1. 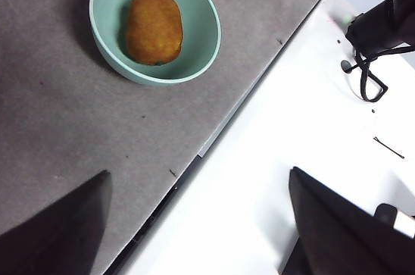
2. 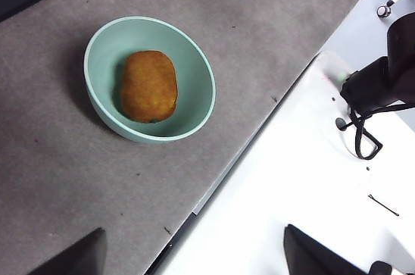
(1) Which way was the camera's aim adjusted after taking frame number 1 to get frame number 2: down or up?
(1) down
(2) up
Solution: 2
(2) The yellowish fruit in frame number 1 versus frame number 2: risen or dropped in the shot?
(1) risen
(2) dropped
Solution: 1
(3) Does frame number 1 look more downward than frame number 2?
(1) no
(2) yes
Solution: 2
